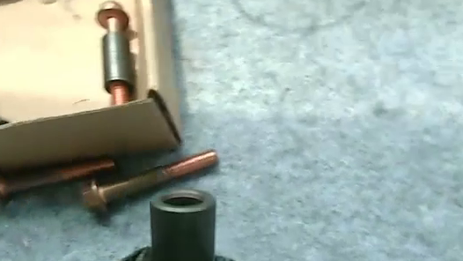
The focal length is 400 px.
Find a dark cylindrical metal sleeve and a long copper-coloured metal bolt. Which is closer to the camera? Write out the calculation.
Dark cylindrical metal sleeve: at (182, 215), depth ≈ 10.3 cm
Long copper-coloured metal bolt: at (98, 196), depth ≈ 20.7 cm
Comparison: 10.3 < 20.7
Closer to the camera: dark cylindrical metal sleeve
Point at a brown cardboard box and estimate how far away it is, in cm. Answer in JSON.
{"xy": [10, 41], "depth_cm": 26.6}
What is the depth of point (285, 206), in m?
0.203
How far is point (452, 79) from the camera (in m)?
0.212
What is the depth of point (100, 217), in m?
0.217
